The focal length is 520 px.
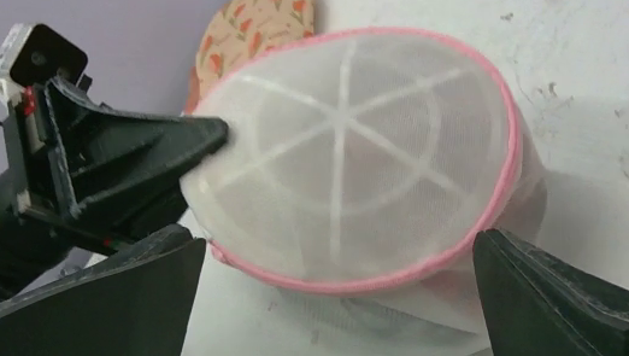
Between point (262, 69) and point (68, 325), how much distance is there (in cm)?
21.6

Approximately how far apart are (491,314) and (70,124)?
0.812ft

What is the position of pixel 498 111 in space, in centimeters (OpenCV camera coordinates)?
(9.2, -3.3, 25.5)

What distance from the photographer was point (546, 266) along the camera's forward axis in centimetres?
10.5

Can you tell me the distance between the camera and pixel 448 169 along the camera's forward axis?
0.242m

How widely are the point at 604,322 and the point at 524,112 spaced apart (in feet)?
1.093

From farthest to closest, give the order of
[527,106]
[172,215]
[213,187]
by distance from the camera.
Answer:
[527,106] > [172,215] > [213,187]

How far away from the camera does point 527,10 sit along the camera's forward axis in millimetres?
429

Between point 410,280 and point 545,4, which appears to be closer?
point 410,280

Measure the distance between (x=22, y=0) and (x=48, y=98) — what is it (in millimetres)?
443

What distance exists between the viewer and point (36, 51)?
1.076 feet

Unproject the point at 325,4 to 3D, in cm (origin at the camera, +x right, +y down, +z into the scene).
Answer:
(1.5, -21.5, 64.6)

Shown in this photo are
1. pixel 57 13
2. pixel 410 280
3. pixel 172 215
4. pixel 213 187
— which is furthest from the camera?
pixel 57 13

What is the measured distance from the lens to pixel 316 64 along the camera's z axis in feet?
0.906

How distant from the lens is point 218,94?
28.5 cm

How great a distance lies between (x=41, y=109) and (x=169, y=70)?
0.504 m

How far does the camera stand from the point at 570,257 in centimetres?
31.0

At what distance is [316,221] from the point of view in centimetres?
24.4

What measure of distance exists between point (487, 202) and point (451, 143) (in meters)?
0.033

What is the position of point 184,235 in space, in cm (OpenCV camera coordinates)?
(-3.4, 1.5, 14.0)

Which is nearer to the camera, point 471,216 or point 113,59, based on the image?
point 471,216

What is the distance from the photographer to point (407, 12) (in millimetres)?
532
